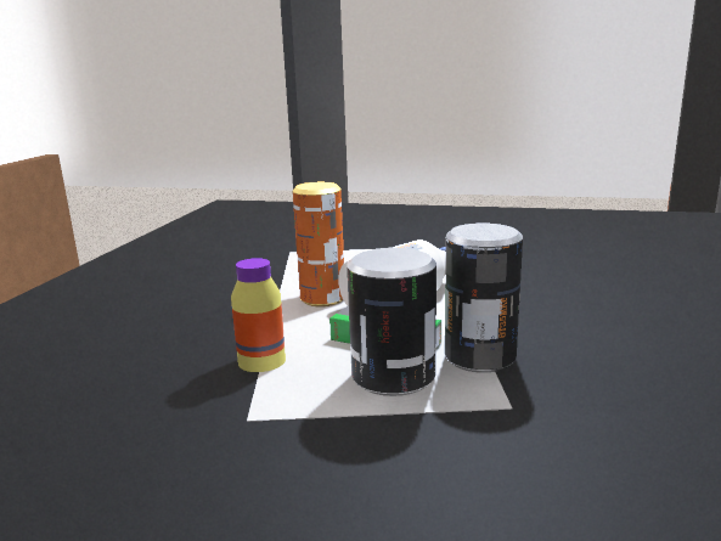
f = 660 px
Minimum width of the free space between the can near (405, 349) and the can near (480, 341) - 1.8 cm
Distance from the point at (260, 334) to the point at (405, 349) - 13.8 cm
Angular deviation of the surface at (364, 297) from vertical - 0 degrees
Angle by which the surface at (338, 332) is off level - 90 degrees
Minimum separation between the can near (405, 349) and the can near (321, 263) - 14.8 cm
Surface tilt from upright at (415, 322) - 0 degrees
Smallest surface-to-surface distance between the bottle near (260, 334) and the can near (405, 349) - 6.9 cm
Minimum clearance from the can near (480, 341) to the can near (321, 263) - 16.8 cm
